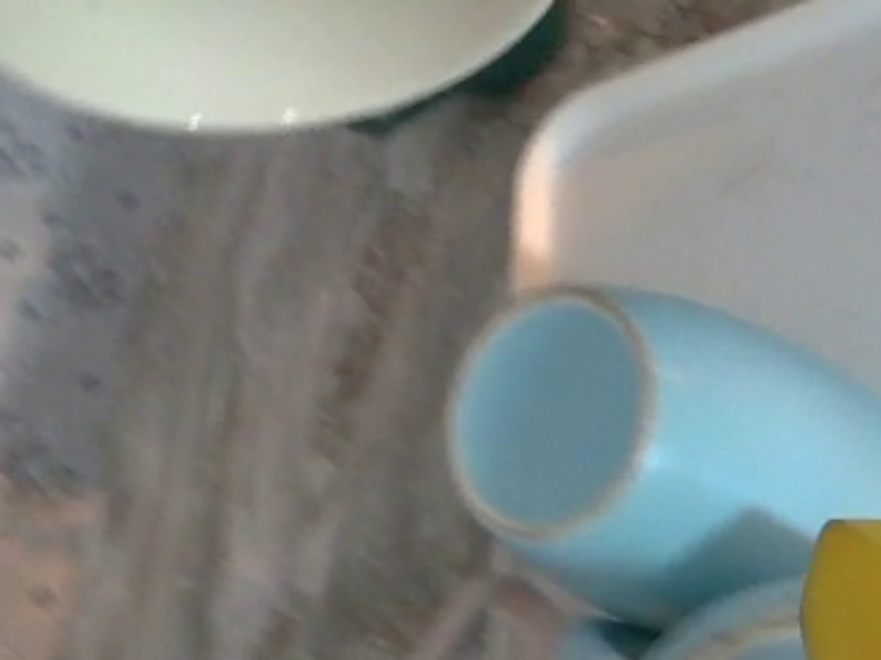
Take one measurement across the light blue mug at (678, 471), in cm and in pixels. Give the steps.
Actual size ≈ 7.3 cm
Endpoints: (602, 610), (758, 329)
Size in the image = √((758 − 602)² + (610 − 329)²) = 321 px
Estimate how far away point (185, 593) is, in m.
0.49
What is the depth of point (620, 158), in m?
0.38
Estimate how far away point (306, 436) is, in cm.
46.1
